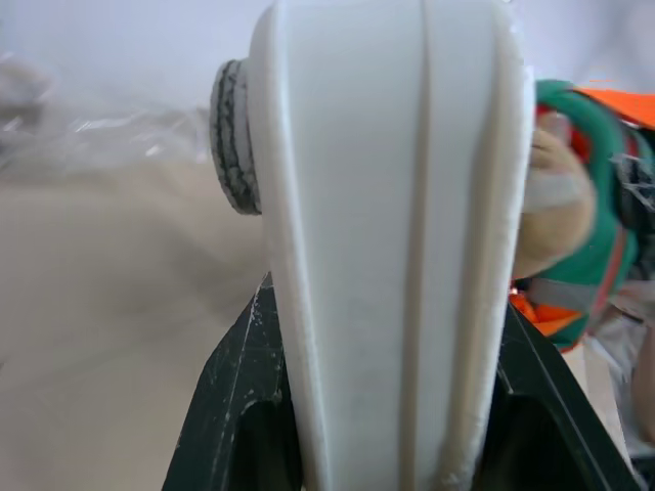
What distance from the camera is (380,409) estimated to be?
0.187 feet

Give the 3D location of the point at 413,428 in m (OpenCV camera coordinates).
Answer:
(0.012, 0.026, 0.057)

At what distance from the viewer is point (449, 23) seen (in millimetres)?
56

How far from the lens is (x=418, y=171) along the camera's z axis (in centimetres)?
5.6

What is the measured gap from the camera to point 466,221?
5.6 centimetres

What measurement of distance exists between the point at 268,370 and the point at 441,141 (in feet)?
0.136

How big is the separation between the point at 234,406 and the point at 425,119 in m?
0.048

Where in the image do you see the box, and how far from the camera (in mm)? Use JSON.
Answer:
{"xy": [390, 256], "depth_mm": 56}

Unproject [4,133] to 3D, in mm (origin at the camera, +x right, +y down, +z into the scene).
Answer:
(-269, -95, 332)

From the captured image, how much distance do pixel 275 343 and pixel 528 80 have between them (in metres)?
0.054

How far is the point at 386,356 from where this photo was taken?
0.184ft

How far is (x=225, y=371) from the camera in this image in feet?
0.201

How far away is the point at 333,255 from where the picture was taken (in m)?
0.056

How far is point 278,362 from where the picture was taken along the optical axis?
0.202ft
